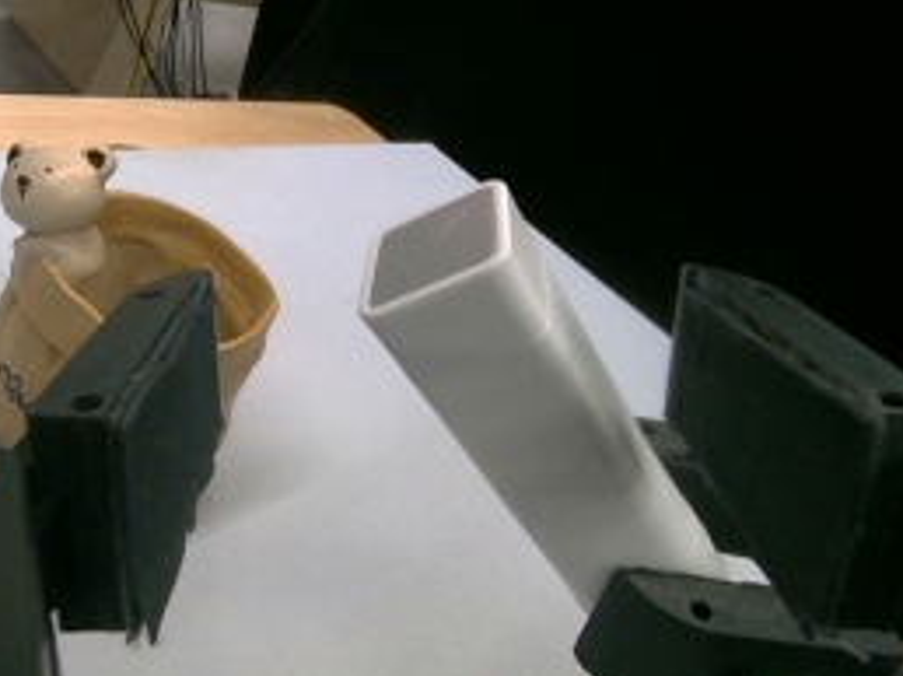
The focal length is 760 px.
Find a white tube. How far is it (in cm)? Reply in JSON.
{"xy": [463, 309], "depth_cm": 8.9}
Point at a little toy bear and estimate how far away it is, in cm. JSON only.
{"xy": [50, 190], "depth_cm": 19.9}
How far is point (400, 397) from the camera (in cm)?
34.6
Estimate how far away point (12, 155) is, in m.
0.213
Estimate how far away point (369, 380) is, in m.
0.347
